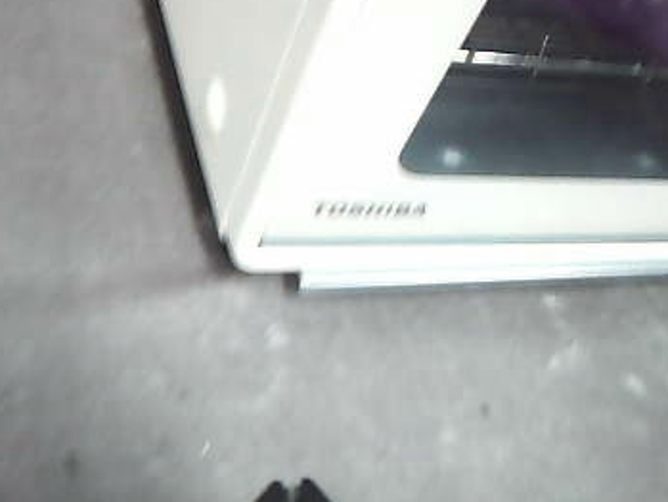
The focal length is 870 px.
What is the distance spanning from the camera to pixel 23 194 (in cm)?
30.9

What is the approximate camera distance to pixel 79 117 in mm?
342

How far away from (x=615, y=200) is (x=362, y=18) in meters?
0.14

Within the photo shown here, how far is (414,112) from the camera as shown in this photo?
0.25 meters

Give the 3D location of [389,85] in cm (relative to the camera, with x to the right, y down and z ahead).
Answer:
(1.5, -4.5, 23.9)

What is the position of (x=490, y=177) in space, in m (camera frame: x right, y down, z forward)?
(0.052, -0.024, 0.291)

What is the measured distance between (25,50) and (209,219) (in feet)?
0.35

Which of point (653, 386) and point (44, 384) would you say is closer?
point (44, 384)

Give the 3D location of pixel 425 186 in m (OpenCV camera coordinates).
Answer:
(0.029, -0.021, 0.283)

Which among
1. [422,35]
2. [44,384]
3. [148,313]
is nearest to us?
[422,35]

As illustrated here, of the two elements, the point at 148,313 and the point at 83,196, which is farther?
the point at 83,196

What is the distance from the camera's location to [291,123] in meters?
0.24

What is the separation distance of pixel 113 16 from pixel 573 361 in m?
0.24

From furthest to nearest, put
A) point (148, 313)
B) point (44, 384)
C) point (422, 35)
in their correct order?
point (148, 313), point (44, 384), point (422, 35)

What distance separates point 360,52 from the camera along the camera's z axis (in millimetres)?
226

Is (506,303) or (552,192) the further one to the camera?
(506,303)

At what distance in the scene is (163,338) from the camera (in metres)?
0.29

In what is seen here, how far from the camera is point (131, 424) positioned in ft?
0.88

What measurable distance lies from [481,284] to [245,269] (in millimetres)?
110

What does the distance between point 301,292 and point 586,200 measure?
0.11 m

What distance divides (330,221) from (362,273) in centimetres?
3.6

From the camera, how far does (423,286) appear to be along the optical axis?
0.34 metres

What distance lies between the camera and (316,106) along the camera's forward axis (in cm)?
23.9
